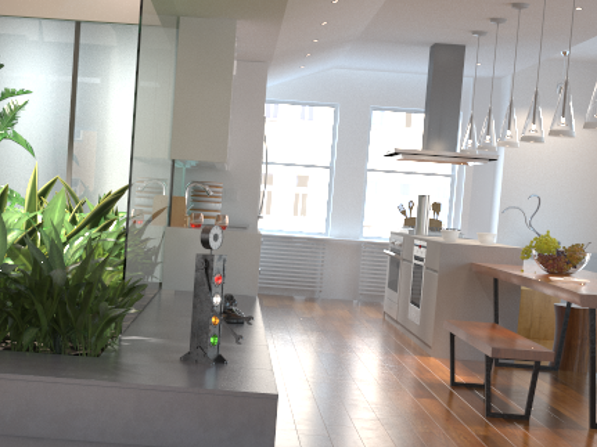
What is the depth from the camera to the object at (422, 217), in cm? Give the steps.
Opposite edges: (423, 194), (422, 235)
True size across the line of sight ~ 36.0 cm
Size in pixels = sqrt((423 - 422)**2 + (235 - 194)**2) = 41 px
Focal length ~ 1230 px
Depth = focal length * true size / size in pixels = 1230 * 36.0 / 41 = 1080.0 cm
